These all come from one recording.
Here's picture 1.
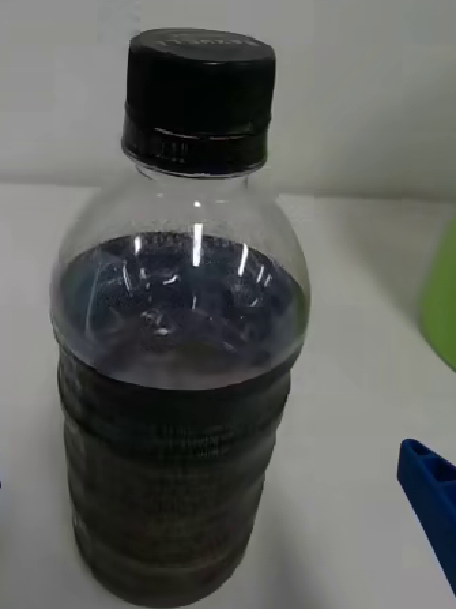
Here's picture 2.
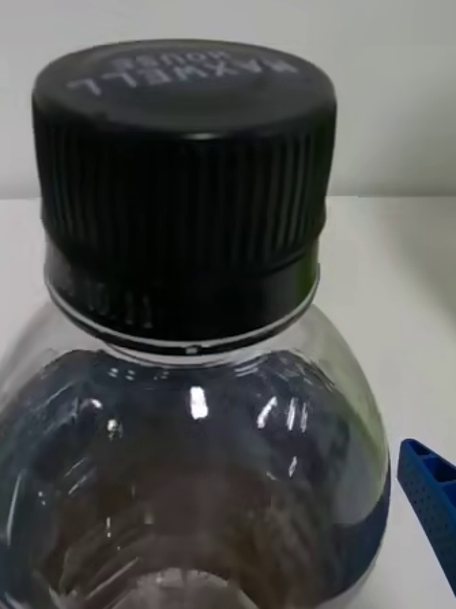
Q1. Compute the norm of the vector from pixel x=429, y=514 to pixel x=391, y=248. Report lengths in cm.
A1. 26.0 centimeters

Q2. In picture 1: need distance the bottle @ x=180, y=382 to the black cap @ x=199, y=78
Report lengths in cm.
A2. 6.4 centimeters

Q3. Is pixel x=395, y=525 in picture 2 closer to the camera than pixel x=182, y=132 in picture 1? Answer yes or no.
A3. no

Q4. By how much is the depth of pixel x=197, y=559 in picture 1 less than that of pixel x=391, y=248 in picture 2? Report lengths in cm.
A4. 19.5 centimeters

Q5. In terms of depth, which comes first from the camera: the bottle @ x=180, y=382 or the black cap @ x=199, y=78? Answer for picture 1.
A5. the black cap

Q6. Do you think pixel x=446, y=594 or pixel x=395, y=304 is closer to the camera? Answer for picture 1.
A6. pixel x=446, y=594

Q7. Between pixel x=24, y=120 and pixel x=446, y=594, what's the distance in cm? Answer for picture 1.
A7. 40.9 centimeters

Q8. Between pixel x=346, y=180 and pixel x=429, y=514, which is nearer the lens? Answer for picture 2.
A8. pixel x=429, y=514

